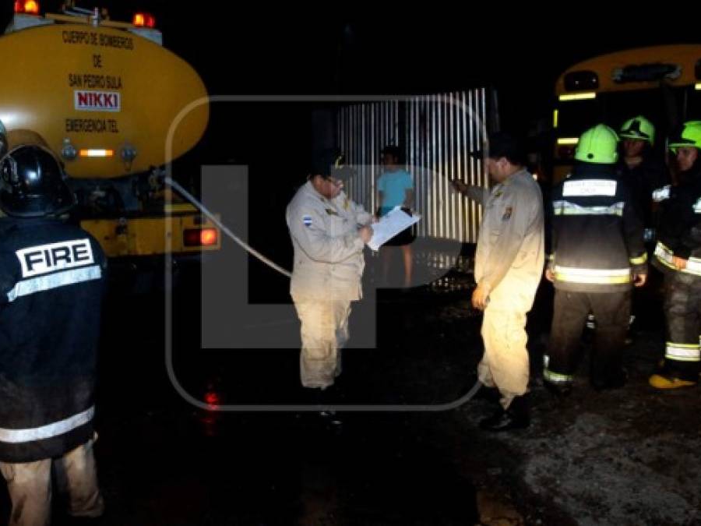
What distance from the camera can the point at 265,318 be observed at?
23.5 feet

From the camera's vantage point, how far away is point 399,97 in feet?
39.2

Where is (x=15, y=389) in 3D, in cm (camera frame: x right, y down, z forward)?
(-126, 48, 253)

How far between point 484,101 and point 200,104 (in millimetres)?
5192

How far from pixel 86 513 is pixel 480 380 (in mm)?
2641

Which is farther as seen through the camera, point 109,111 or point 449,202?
point 449,202

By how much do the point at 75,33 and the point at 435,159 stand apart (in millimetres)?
6858

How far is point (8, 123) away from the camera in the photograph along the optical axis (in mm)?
5338

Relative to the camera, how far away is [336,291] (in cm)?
437

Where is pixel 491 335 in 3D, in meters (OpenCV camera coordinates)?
(0.87, 0.45, 4.26)

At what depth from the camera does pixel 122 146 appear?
19.7 feet

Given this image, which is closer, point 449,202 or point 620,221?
point 620,221

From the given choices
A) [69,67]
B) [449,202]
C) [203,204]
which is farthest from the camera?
[449,202]

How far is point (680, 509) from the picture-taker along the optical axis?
132 inches

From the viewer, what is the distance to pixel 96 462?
12.7 feet

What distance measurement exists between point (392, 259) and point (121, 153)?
3.74m

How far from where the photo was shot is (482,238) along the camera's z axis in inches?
168

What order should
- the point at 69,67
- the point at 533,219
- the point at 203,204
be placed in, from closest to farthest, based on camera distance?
the point at 533,219 → the point at 69,67 → the point at 203,204

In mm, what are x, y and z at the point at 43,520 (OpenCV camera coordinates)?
(-1231, 1033, 2693)

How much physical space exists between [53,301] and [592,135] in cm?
352

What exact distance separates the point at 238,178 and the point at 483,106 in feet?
15.5

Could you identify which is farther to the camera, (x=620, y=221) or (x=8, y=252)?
(x=620, y=221)

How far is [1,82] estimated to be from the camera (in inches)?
208
